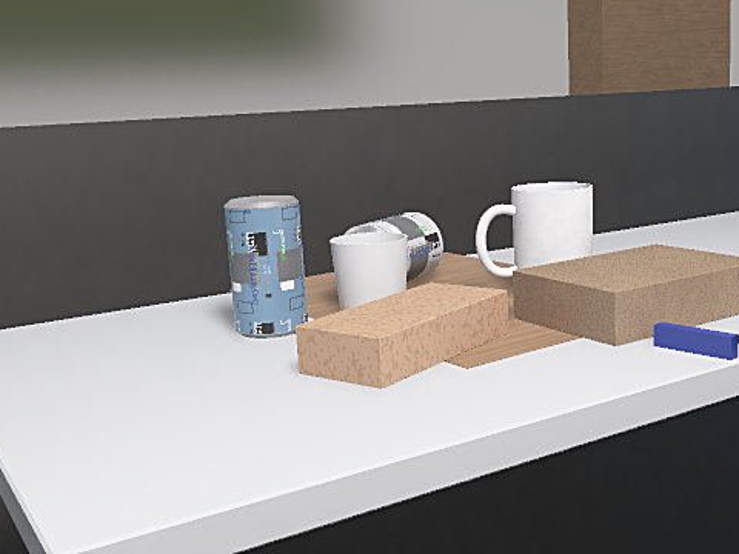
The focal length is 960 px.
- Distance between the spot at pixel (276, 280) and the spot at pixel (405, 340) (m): 0.185
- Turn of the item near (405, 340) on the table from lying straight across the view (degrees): 50
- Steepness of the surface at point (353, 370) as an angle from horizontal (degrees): 90
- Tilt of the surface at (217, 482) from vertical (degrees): 90
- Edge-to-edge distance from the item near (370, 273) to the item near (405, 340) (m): 0.065
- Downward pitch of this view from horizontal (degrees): 11
